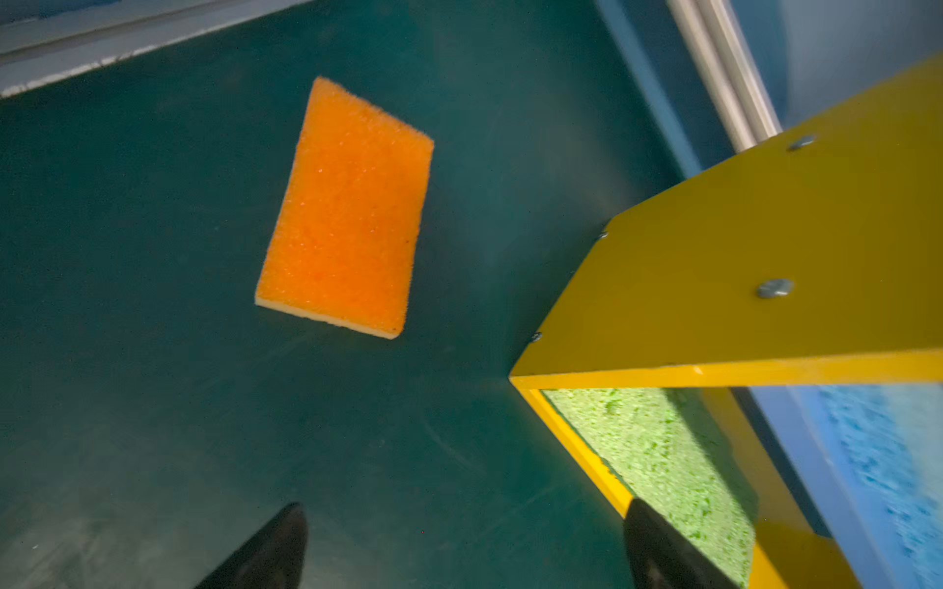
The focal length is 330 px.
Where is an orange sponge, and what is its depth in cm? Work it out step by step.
Pixel: (342, 248)
Opposite edges: (326, 321), (384, 112)
Size in pixels = sqrt((384 - 326)^2 + (321 - 112)^2) = 217 px
True size: about 11.5 cm
Distance from the camera = focal length * true size / size in pixels = 330 * 11.5 / 217 = 17.5 cm
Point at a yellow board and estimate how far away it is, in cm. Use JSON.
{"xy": [826, 215], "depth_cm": 14.1}
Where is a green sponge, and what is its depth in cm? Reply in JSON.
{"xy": [653, 434], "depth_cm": 25.3}
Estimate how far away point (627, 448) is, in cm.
23.4
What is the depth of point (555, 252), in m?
0.27
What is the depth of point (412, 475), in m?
0.19
